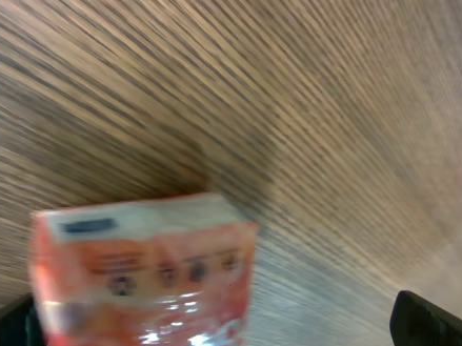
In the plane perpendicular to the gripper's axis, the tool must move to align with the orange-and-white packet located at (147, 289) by 1.6 centimetres left and 1.8 centimetres up.
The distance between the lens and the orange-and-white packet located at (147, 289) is 7.8 centimetres.
